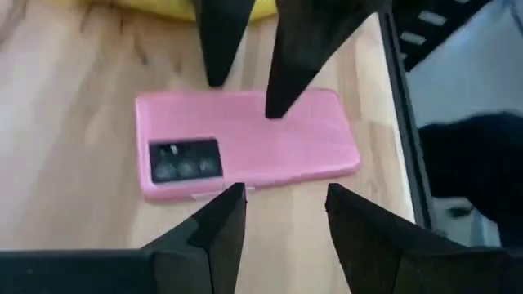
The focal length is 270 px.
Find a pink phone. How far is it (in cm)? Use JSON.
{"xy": [211, 144], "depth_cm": 16.4}
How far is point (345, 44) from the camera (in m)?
0.245
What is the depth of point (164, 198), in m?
0.149
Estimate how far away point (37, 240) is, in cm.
12.7
